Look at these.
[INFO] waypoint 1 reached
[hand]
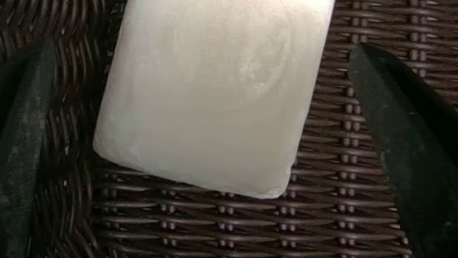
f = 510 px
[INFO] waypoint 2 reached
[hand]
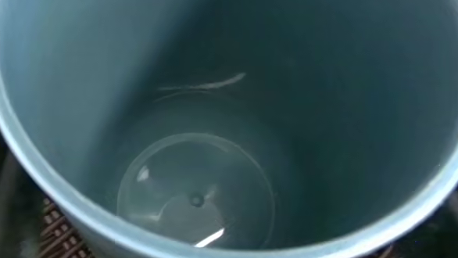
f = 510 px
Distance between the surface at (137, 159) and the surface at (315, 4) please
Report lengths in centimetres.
7.5

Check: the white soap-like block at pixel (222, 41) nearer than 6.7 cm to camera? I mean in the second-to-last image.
no

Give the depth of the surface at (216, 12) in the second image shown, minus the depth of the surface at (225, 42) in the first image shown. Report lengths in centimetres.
-2.6

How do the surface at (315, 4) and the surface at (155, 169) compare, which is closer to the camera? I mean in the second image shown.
surface at (315, 4)

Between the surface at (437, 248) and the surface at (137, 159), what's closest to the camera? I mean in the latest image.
surface at (437, 248)

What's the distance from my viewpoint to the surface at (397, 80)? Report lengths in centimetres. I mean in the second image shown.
9.6

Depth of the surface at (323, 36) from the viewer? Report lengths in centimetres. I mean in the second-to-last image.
15.4

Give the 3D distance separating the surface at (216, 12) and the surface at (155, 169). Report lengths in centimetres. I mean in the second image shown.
5.7

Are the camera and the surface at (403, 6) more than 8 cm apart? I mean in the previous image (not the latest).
yes

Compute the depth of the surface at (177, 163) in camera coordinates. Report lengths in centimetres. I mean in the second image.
15.7

